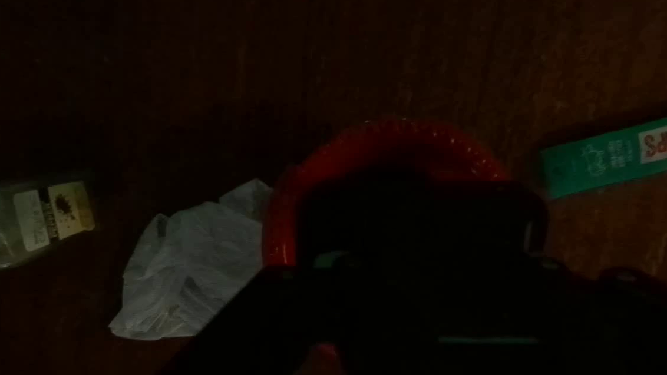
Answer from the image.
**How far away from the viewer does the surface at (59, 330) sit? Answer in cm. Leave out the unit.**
31.3

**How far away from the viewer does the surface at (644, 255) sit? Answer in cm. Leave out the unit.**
29.1

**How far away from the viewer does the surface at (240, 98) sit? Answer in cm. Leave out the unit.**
28.4

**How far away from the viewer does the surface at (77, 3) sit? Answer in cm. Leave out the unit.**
27.8

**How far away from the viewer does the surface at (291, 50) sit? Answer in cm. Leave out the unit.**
27.8

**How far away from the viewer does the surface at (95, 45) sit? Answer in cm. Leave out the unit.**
28.2

